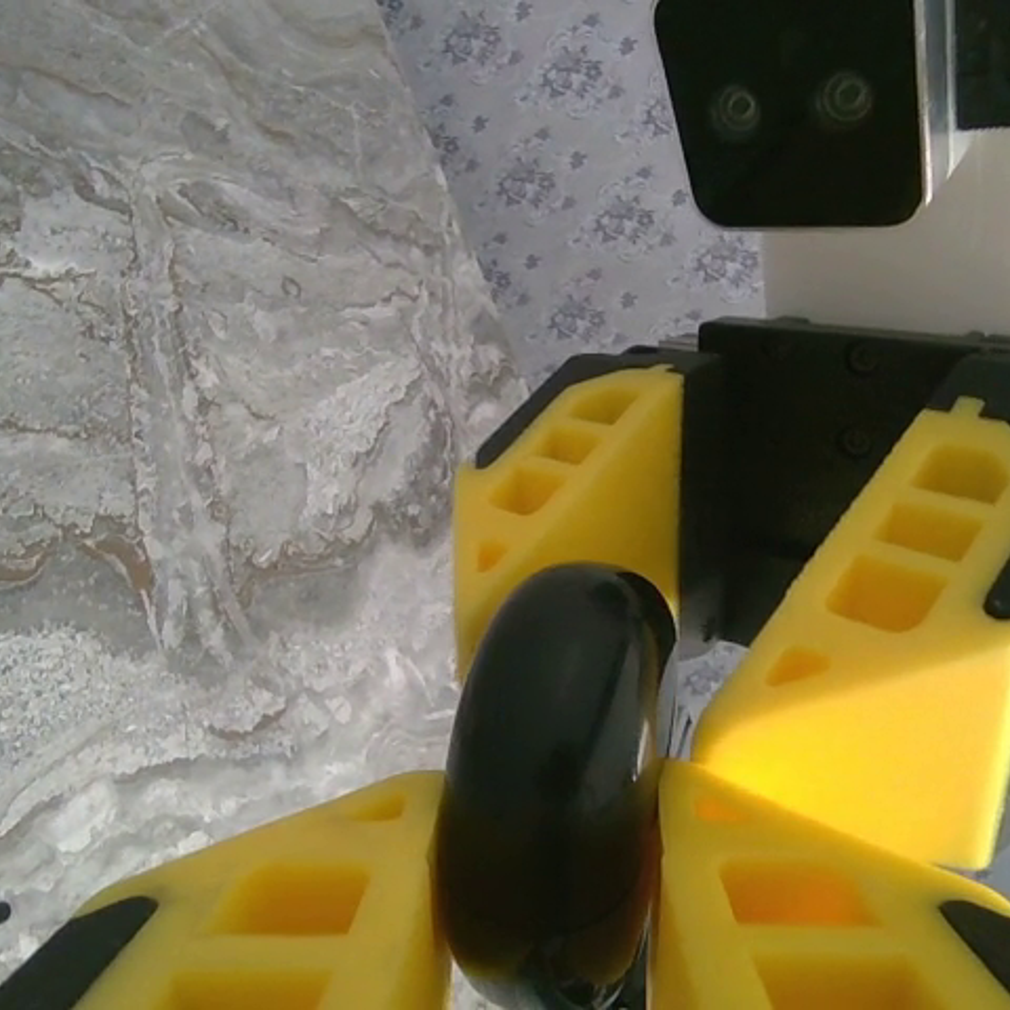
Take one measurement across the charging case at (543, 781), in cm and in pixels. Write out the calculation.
Physical size: about 1.9 cm
Edge pixels: (446, 772), (655, 793)
Size in the image = sqrt((655 - 446)^2 + (793 - 772)^2) = 210 px
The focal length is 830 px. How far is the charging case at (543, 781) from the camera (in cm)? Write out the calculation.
Distance from the camera = focal length * physical size / size in the image = 830 * 1.9 / 210 = 7.5 cm
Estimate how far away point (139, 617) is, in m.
0.293
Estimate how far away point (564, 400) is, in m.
0.137
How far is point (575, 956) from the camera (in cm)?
6.9
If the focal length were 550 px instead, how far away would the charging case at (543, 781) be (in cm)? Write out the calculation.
Distance from the camera = focal length * physical size / size in the image = 550 * 1.9 / 210 = 5.0 cm
